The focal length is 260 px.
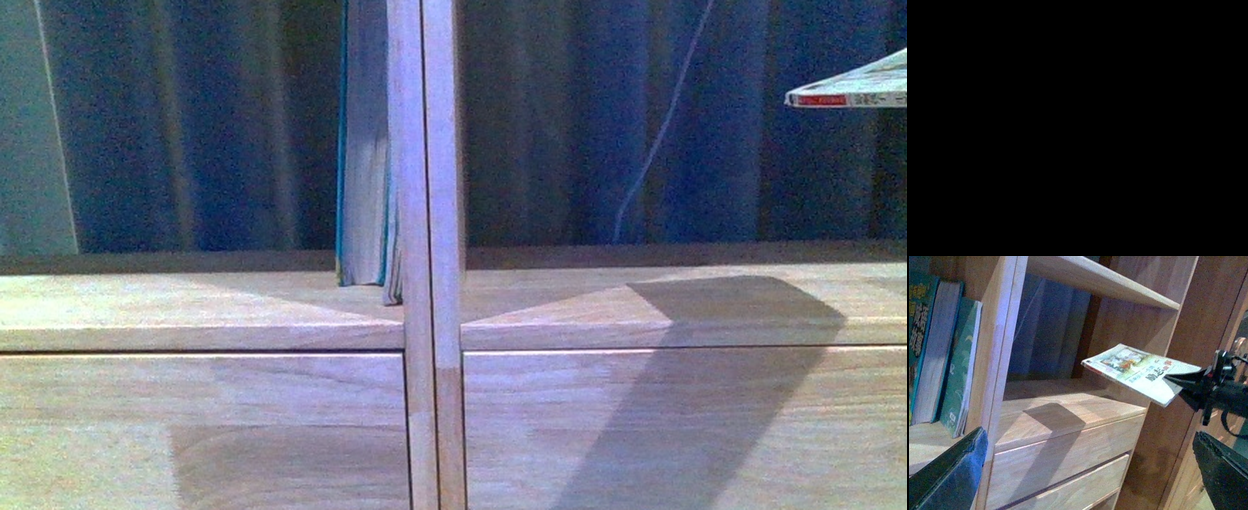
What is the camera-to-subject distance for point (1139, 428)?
2.879 feet

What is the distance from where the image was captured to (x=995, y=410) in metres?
0.408

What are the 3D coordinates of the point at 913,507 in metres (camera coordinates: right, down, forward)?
(-0.039, 0.030, 0.060)

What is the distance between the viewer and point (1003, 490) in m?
0.490

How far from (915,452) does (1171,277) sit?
787mm

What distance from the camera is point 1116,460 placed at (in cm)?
84.0

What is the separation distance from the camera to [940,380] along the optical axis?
1.413 feet

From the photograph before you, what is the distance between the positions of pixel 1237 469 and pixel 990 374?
0.351 m

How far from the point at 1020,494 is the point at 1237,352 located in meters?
0.911

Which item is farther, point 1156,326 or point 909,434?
point 1156,326

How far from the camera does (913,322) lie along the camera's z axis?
0.445 m

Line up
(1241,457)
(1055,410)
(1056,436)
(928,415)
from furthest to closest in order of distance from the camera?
(1055,410) > (1056,436) > (928,415) > (1241,457)

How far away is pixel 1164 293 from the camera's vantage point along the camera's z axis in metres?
0.806

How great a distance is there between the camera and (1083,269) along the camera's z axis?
18.02 inches

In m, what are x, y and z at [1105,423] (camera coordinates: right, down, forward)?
(0.071, 0.104, 0.688)

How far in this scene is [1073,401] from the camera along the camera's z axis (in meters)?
0.753

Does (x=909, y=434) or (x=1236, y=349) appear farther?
(x=1236, y=349)

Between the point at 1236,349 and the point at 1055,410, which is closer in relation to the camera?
the point at 1055,410

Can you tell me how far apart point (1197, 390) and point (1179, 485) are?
76.1 centimetres

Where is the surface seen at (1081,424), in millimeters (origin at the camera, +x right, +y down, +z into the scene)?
(6, 97, 609)

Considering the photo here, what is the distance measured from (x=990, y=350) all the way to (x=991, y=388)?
59 mm

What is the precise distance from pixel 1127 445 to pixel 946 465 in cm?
81.5

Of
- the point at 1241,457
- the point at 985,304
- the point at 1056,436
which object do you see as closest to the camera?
the point at 1241,457
